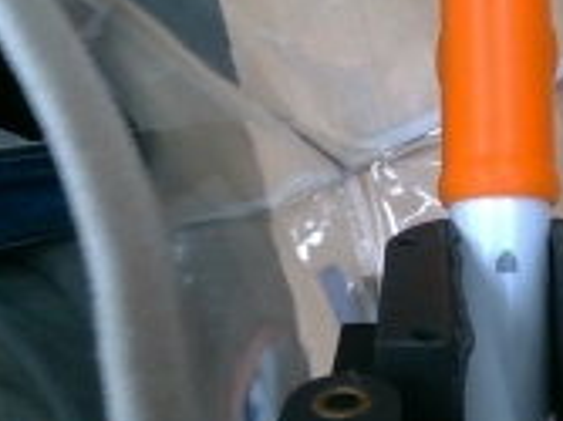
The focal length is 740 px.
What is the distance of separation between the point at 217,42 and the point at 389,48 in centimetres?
7.9

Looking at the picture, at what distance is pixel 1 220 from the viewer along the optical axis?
361 mm

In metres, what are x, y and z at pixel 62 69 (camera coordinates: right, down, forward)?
(-0.022, -0.014, 0.082)

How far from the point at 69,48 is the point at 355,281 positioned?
202mm

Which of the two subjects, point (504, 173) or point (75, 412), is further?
point (75, 412)

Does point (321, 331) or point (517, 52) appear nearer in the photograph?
point (517, 52)

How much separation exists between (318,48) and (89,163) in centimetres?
24.0

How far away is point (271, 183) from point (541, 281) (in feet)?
0.696

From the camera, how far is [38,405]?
300 mm

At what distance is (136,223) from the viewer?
3.01 inches

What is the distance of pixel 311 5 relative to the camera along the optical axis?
12.23 inches

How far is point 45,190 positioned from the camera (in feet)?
1.245

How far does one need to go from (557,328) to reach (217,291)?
0.223 metres

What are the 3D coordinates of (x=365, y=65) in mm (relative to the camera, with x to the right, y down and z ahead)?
(34, -58, 293)

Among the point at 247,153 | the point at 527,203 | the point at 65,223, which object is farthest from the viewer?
the point at 65,223

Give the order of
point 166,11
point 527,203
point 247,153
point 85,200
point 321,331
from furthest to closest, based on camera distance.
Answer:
point 166,11
point 247,153
point 321,331
point 527,203
point 85,200

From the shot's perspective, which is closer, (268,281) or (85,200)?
(85,200)

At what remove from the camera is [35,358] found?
12.18 inches

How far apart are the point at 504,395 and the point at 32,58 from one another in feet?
0.212

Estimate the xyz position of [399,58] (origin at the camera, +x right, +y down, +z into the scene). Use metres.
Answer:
(0.047, -0.060, 0.287)

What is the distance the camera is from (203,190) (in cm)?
31.6

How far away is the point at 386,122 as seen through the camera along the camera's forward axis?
28.4cm

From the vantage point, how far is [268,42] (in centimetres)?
31.7
